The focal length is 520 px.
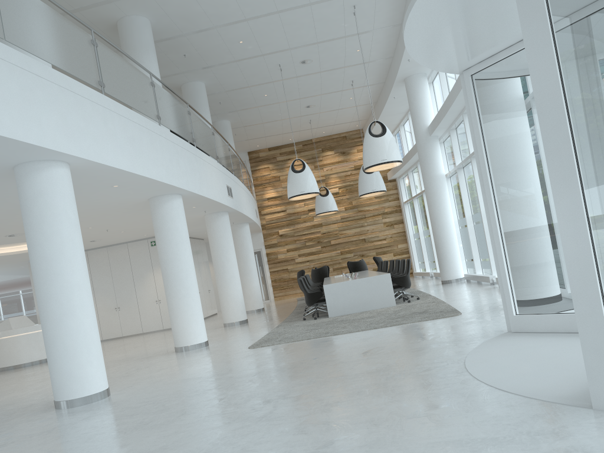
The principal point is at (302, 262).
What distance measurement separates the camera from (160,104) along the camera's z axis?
9801 mm

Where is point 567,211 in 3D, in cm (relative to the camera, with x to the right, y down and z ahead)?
(162, -31, 319)

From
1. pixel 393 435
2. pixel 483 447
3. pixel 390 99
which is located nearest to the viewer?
pixel 483 447

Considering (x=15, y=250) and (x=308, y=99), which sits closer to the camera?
(x=15, y=250)

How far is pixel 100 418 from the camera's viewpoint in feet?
18.2

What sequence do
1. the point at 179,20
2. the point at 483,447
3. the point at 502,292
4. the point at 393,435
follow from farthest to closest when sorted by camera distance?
the point at 179,20, the point at 502,292, the point at 393,435, the point at 483,447

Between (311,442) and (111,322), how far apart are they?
15.1m

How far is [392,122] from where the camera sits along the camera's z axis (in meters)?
20.4

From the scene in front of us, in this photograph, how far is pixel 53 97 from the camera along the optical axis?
252 inches

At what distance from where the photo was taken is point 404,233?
73.9 ft

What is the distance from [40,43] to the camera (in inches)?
253

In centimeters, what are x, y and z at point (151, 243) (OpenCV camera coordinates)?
(-492, -64, 1714)

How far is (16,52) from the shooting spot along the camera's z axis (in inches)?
232

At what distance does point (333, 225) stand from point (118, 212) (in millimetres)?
12698

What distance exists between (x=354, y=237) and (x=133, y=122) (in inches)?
599

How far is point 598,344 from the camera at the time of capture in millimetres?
3150

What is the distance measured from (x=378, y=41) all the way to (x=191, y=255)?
25.5 ft

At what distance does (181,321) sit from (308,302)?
9.72 feet

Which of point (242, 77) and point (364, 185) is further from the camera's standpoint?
point (364, 185)

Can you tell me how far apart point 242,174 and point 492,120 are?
12056 mm

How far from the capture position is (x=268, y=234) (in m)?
23.1

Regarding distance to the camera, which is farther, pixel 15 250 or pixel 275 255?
pixel 275 255

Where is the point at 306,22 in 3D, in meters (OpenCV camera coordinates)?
(0.10, -5.49, 11.96)
